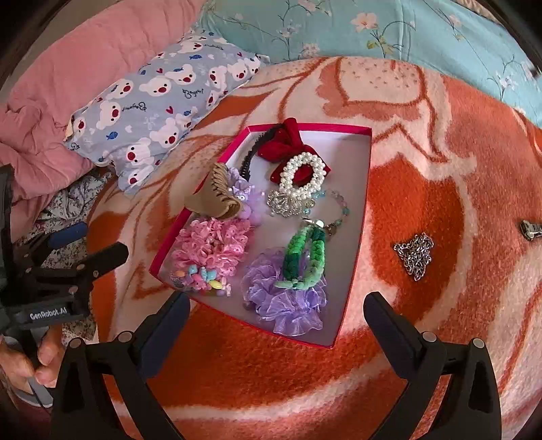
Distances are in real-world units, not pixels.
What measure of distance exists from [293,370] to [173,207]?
0.282 metres

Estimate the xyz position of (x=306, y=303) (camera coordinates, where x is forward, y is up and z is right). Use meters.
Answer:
(0.154, -0.055, 0.025)

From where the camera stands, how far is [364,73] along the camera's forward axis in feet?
1.106

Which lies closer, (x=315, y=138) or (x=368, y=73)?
(x=315, y=138)

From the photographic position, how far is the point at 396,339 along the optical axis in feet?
0.227

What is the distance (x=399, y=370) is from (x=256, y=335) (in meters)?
0.140

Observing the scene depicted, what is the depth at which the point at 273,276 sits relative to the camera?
0.174 meters

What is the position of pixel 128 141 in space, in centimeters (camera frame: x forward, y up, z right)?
(34.4, 20.1, -32.1)

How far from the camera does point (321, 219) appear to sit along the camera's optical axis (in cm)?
22.3

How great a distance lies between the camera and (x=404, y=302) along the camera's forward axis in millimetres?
164

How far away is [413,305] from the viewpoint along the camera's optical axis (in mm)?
157

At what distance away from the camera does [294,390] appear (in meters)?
0.140

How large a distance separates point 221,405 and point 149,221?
0.285 meters

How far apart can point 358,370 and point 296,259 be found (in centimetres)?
11.3

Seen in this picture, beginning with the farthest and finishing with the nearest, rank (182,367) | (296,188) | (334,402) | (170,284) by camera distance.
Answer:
(296,188)
(170,284)
(182,367)
(334,402)

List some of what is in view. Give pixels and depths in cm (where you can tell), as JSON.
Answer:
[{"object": "small metal clip", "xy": [529, 229]}, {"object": "pearl ring", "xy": [304, 176]}, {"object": "silver chain", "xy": [414, 255]}, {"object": "red bow", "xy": [288, 139], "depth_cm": 29.0}, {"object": "red box", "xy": [364, 216]}, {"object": "bear-print pillow", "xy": [158, 102], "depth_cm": 34.7}]

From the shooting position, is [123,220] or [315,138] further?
[123,220]

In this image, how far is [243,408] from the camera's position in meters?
0.138
